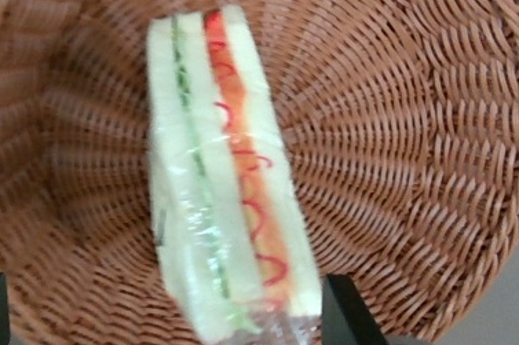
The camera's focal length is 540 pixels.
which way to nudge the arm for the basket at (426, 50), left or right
right
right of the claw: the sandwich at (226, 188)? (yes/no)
yes
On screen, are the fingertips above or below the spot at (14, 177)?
below
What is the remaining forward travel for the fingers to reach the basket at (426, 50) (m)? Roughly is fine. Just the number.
0.14
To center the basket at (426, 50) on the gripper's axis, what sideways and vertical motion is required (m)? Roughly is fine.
right by 0.13 and up by 0.06
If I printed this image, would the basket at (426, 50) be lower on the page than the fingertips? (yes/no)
no
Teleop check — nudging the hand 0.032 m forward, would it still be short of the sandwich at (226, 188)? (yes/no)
yes
